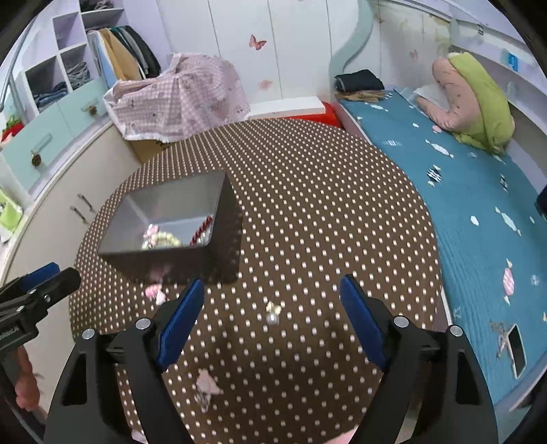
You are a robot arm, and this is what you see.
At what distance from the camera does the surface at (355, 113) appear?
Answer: 1043 mm
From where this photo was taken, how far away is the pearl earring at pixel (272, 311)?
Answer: 176 mm
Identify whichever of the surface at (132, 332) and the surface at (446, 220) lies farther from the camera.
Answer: the surface at (446, 220)
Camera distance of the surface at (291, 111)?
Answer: 1254 mm
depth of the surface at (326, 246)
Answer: 211 mm
